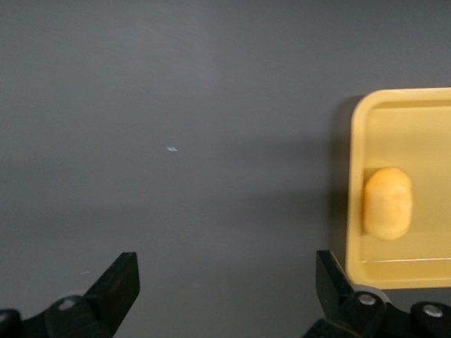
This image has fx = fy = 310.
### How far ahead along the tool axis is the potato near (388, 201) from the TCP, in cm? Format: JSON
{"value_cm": 18.5}

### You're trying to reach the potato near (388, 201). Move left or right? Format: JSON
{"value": "right"}

